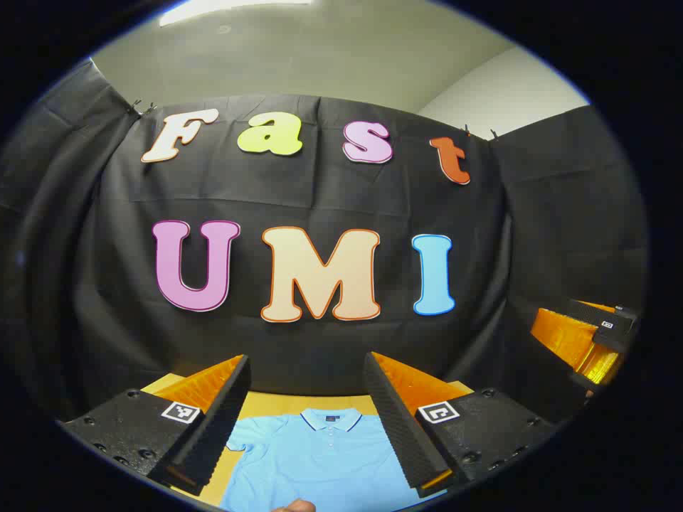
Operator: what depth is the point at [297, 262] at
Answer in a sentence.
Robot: I'd say 0.604 meters.
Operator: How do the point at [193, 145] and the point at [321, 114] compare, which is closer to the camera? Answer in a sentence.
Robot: That's the point at [193, 145].
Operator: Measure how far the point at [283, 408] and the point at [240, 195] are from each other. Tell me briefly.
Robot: Best guess: 0.741 meters.
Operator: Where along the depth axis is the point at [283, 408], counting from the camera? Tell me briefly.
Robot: Close to 0.500 meters.
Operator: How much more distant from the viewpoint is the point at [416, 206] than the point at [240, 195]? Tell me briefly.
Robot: Just about 0.099 meters.
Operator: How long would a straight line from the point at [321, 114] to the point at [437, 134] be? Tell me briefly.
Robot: About 0.494 meters apart.
